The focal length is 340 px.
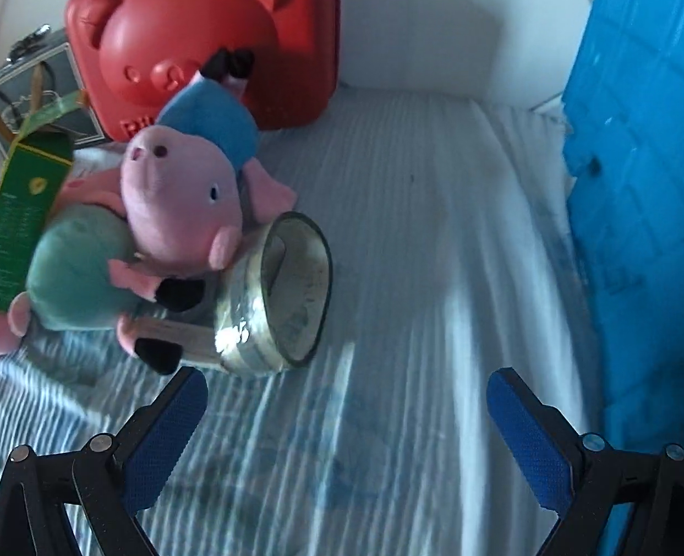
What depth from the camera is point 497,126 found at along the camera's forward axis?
0.376 metres

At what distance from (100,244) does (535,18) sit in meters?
0.539

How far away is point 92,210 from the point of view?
0.613ft

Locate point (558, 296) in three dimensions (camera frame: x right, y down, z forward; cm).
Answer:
(17.3, 1.6, 23.3)

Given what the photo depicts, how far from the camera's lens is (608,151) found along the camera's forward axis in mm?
165

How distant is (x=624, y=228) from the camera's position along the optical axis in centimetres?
15.2

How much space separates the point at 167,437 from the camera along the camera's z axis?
0.254 feet

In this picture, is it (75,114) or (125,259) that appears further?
(75,114)

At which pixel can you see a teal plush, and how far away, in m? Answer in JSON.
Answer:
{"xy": [78, 274], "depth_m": 0.163}

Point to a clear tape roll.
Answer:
[276, 292]

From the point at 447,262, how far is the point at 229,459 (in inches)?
8.19

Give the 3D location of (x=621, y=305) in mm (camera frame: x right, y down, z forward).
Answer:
(195, 21, 177)

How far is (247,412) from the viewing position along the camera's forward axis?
0.193 metres

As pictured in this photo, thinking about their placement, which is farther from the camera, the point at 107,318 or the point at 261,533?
the point at 107,318

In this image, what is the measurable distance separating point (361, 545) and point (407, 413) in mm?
87

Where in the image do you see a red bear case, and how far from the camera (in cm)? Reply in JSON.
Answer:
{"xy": [211, 22], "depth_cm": 20.8}

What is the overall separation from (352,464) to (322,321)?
96mm

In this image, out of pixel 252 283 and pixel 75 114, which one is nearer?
pixel 252 283

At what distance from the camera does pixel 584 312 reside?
230mm

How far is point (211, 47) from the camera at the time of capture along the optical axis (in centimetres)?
22.6
